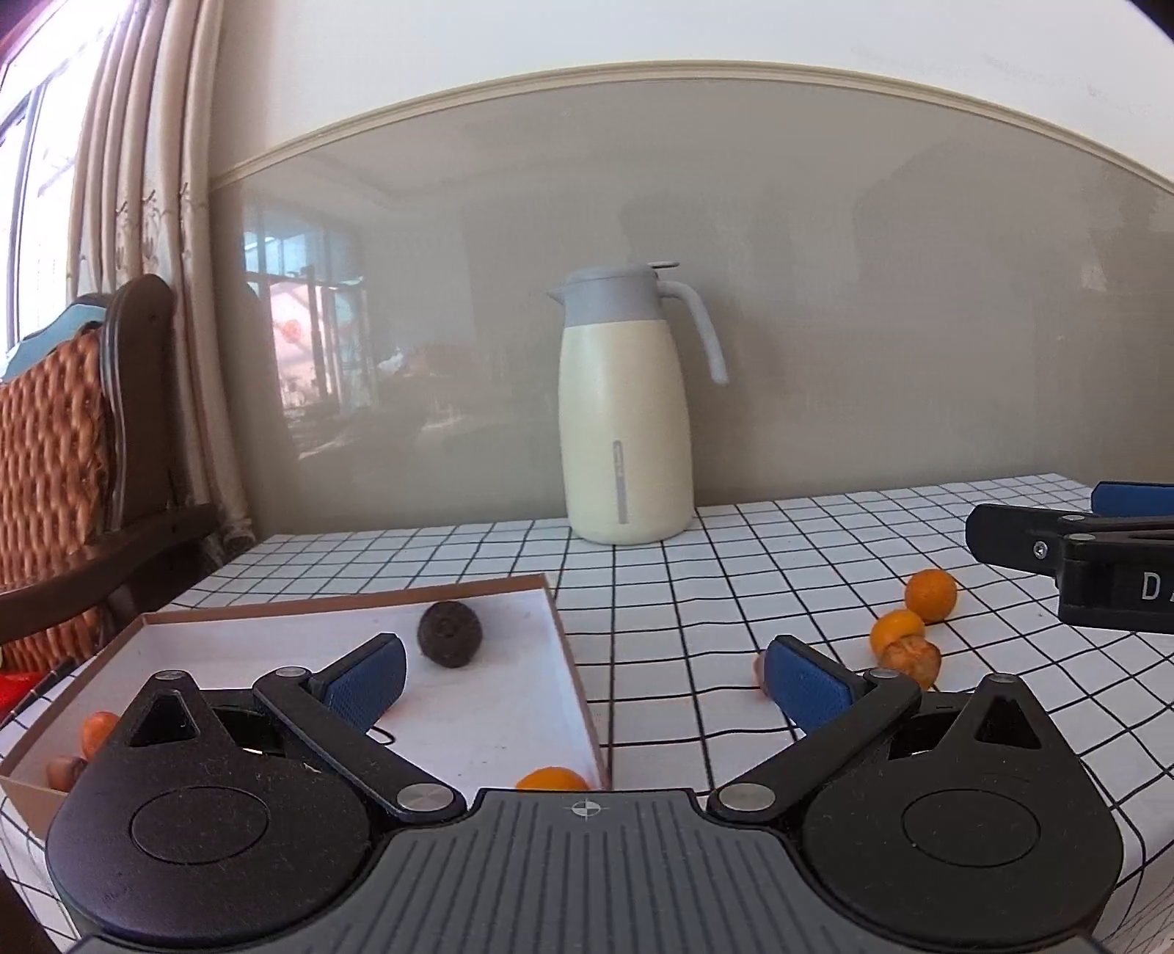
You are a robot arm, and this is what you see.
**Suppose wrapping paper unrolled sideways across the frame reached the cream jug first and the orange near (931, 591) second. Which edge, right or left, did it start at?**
left

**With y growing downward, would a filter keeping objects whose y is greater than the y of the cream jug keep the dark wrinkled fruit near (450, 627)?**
yes

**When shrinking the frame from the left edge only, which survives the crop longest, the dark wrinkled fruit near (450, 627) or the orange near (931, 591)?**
the orange

